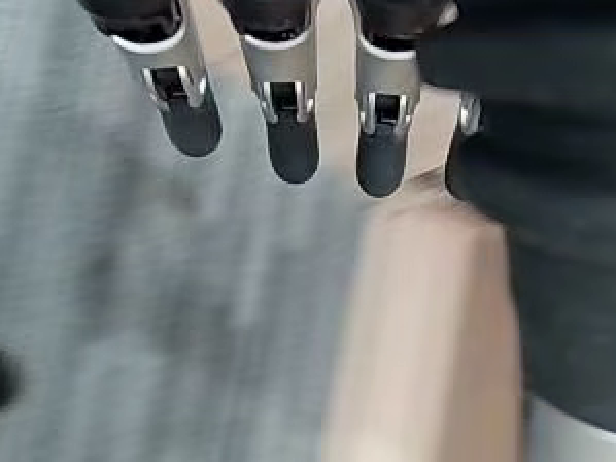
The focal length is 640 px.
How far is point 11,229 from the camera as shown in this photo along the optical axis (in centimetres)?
59.9

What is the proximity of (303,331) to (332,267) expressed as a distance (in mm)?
83

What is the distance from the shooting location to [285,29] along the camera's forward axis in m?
0.144

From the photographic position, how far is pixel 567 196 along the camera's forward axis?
6.9cm

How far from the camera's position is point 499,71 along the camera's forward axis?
0.069 metres

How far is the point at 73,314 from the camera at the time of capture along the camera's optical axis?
2.005 feet

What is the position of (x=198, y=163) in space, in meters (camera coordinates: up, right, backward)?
(0.066, -0.112, -0.688)

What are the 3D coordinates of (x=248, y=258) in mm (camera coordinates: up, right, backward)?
(-31, -64, -701)

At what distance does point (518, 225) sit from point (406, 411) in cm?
65.9

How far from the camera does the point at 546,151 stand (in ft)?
0.232

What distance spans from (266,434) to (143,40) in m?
0.604

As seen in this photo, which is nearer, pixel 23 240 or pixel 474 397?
pixel 23 240

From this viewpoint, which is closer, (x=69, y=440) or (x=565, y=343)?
(x=565, y=343)

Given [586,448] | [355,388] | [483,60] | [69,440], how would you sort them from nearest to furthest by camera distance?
[483,60], [586,448], [69,440], [355,388]

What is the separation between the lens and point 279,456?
2.251ft

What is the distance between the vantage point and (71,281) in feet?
2.016

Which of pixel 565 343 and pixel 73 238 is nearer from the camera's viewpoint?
pixel 565 343

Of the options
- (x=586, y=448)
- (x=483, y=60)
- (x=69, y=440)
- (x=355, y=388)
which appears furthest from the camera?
(x=355, y=388)

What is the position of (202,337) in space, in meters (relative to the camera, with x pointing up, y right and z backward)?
(-0.111, -0.109, -0.665)

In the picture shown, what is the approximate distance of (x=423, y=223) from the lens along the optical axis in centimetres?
73.5

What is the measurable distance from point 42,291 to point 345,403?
32.4cm

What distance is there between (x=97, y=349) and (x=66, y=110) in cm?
22.4
